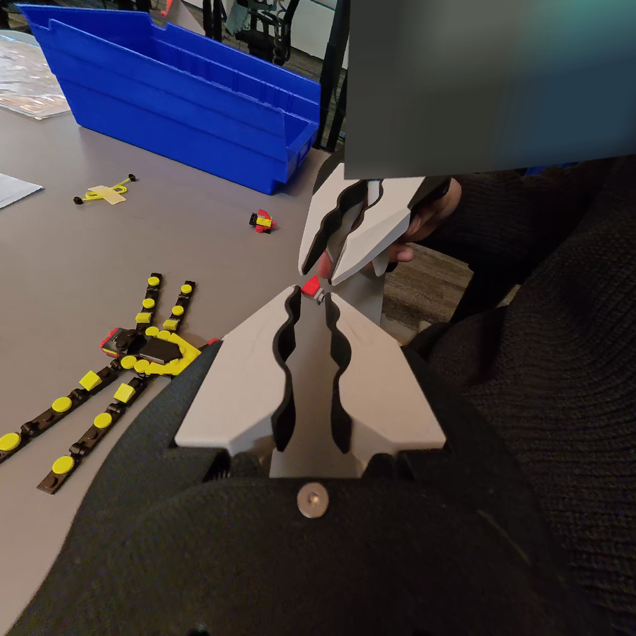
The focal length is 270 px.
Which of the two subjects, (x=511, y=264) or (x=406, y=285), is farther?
(x=406, y=285)

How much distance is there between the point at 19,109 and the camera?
0.331 m

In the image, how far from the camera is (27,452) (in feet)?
0.459

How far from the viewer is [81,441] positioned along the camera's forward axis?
14.6cm

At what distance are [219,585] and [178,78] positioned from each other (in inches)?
15.76

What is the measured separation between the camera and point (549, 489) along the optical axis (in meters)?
0.136

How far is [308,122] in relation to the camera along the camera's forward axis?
450 mm

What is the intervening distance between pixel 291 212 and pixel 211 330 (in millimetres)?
212

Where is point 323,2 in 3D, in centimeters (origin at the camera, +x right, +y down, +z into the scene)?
(8.0, -489.1, 414.1)

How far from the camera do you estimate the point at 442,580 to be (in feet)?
0.135

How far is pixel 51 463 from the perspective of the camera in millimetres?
140

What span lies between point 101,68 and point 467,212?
1.381 ft

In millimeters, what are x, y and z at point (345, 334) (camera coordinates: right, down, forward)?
(11, 6, 101)

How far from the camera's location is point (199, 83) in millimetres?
280

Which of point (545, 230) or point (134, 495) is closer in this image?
point (134, 495)

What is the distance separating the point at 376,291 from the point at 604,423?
0.201 metres

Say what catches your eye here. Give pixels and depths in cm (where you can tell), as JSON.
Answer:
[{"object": "taped yellow string", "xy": [96, 196]}, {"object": "blue bin", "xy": [179, 103], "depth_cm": 30.0}]

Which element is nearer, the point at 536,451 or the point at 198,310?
the point at 536,451
